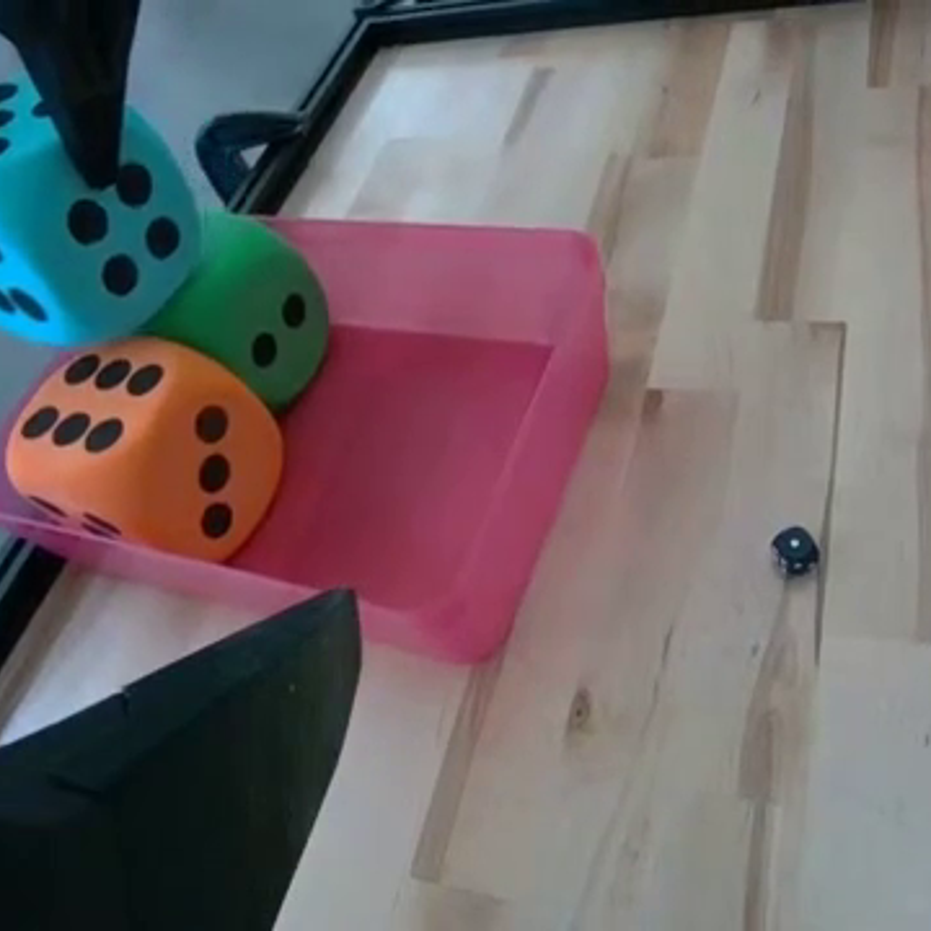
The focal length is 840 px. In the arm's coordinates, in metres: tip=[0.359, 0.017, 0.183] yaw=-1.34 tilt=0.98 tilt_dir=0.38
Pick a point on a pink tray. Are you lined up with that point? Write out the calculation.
Pink tray: pixel (435, 428)
Going straight down, the gripper lands at: (751, 886)
Error right in the picture: about -0.128 m
Error up in the picture: about 0.207 m
Picture right, in the arm's axes = (cos(yaw), sin(yaw)) = (cos(-1.34), sin(-1.34)) = (0.229, -0.973)
Picture up, in the arm's axes = (-sin(yaw), cos(yaw)) = (0.973, 0.229)
Move = error right * picture right + error up * picture up = -0.128 * (0.229, -0.973) + 0.207 * (0.973, 0.229) = (0.172, 0.172) m
Goal = tip + move = (0.359, 0.017) + (0.172, 0.172) = (0.531, 0.189) m
Distance to move = sqrt(0.172^2 + 0.172^2) = 0.243 m
Lined up (within 0.02 m)? 0.243 >= 0.02, so no
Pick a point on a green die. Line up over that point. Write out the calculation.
Green die: pixel (246, 311)
Going straight down, the gripper lands at: (751, 886)
Error right in the picture: about -0.202 m
Error up in the picture: about 0.242 m
Picture right, in the arm's axes = (cos(yaw), sin(yaw)) = (cos(-1.34), sin(-1.34)) = (0.229, -0.973)
Picture up, in the arm's axes = (-sin(yaw), cos(yaw)) = (0.973, 0.229)
Move = error right * picture right + error up * picture up = -0.202 * (0.229, -0.973) + 0.242 * (0.973, 0.229) = (0.189, 0.252) m
Goal = tip + move = (0.359, 0.017) + (0.189, 0.252) = (0.548, 0.269) m
Distance to move = sqrt(0.189^2 + 0.252^2) = 0.315 m
Lined up already (within 0.02 m)? 0.315 >= 0.02, so no
